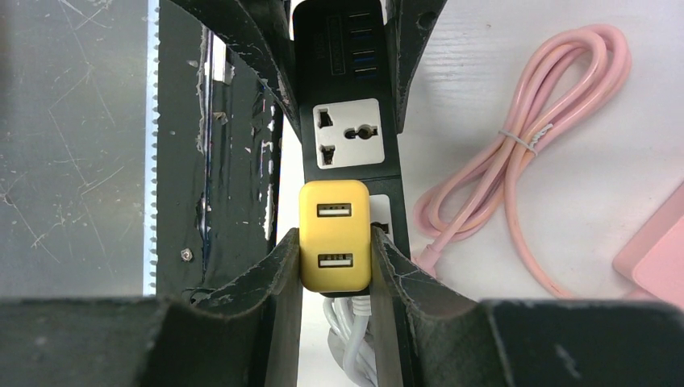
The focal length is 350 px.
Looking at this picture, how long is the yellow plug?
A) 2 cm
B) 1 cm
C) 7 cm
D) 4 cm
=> D)
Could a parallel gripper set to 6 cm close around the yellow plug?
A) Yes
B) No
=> A)
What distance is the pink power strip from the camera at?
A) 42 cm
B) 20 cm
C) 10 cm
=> B)
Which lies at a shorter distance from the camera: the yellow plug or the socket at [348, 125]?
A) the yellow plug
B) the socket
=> A)
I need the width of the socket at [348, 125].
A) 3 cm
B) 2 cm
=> A)
